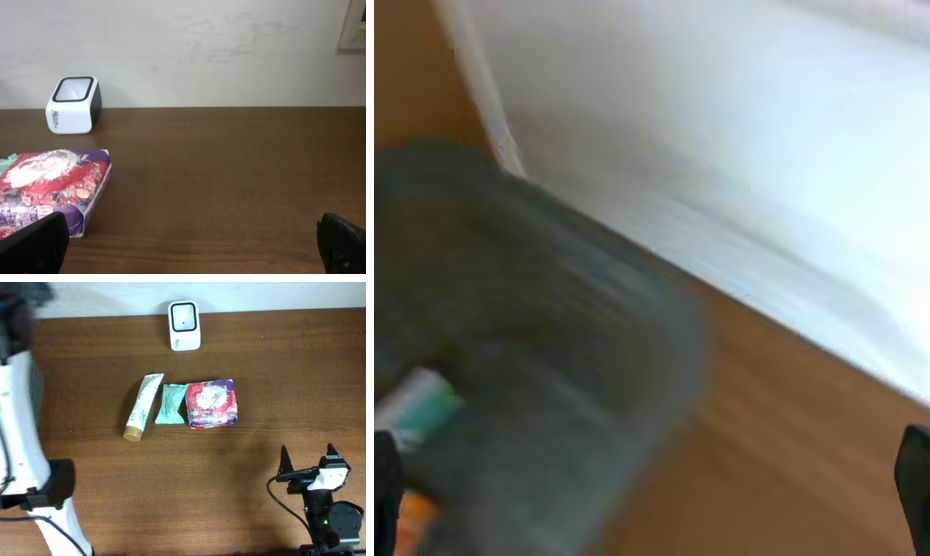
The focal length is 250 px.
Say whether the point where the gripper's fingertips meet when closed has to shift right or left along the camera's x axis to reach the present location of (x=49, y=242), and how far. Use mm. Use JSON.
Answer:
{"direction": "left", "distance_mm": 48}

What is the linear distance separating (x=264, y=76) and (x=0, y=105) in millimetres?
673

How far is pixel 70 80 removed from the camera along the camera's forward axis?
0.55m

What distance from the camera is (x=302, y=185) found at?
362 millimetres

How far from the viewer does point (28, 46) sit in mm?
574

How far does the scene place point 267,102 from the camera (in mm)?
618

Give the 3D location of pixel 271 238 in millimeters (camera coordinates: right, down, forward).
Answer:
(103, 119, 286)

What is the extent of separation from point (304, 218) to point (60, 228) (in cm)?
30.3

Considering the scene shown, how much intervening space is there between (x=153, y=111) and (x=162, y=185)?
27.8cm

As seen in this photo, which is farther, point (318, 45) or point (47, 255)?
point (318, 45)

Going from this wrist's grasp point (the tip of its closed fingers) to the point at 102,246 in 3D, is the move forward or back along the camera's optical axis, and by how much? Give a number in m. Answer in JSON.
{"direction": "forward", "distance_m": 0.191}

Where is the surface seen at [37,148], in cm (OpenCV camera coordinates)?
(-27.9, 2.1, 48.0)

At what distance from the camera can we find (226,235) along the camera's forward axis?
29.2 centimetres

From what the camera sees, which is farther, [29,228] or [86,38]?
[86,38]

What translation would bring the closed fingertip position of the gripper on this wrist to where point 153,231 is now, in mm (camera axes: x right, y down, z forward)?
(-39, 81, 206)

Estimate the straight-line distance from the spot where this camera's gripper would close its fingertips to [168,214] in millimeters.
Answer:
239

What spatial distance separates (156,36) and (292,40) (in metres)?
0.31

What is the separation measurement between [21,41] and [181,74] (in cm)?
37.3

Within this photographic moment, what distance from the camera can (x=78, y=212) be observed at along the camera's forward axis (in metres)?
0.27

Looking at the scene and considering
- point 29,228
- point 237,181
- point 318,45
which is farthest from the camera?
point 318,45

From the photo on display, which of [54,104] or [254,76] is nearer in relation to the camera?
[54,104]

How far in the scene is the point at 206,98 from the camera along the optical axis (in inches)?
24.42

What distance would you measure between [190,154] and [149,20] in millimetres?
317

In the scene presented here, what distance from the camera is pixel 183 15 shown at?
533 mm

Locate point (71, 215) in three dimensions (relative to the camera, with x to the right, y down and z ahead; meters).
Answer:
(-0.119, 0.083, 0.266)

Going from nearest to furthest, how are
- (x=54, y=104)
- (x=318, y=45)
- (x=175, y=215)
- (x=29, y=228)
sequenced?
1. (x=29, y=228)
2. (x=175, y=215)
3. (x=54, y=104)
4. (x=318, y=45)

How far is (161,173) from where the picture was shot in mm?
398
